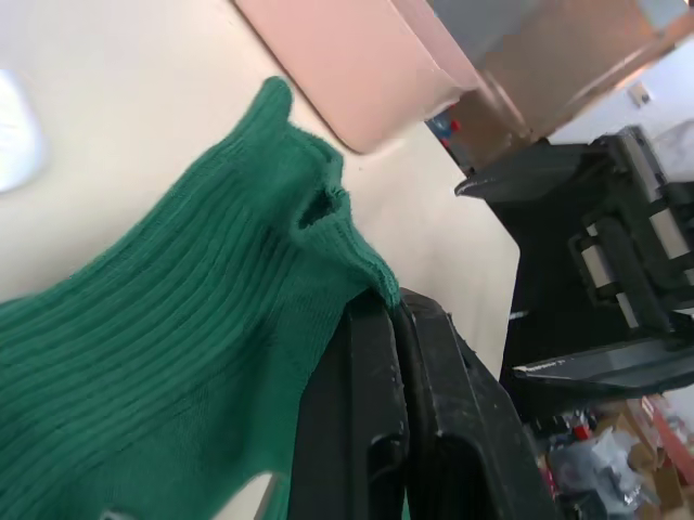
- From the surface at (598,351), how far is the surface at (439,288) in millimeters?
- Approximately 203mm.
- Determine whether the surface at (598,351) is positioned farther from the camera than the surface at (310,62).
- no
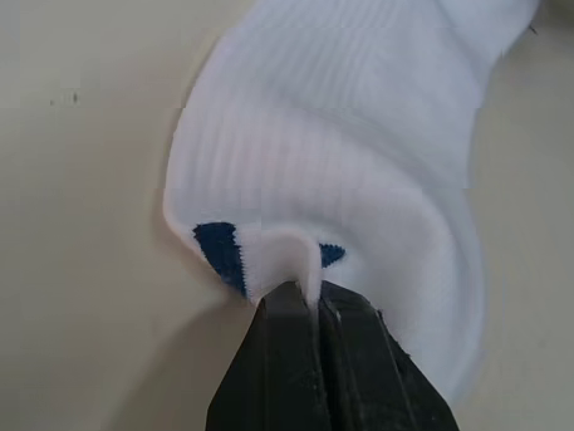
- From the surface at (315,25), how far is the surface at (220,166) in millimeters?
- Approximately 62mm.
- Determine whether the surface at (239,30) is positioned farther from the camera than the surface at (220,166).
- yes
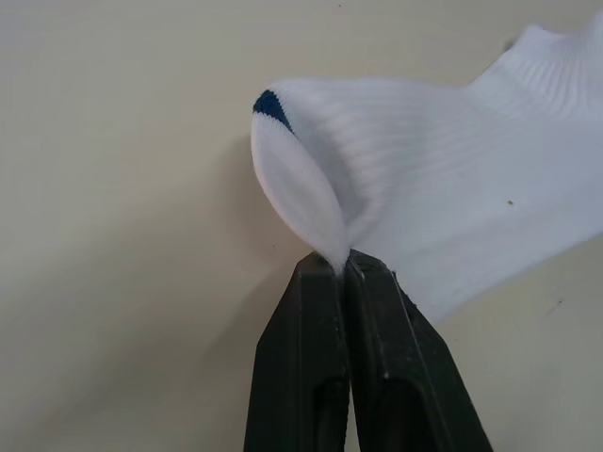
- From the surface at (360,167), how far is the surface at (348,151) in millimeters?
- Approximately 5mm.
- Determine whether the surface at (315,280) is positioned farther from the camera than the surface at (348,151).
- no
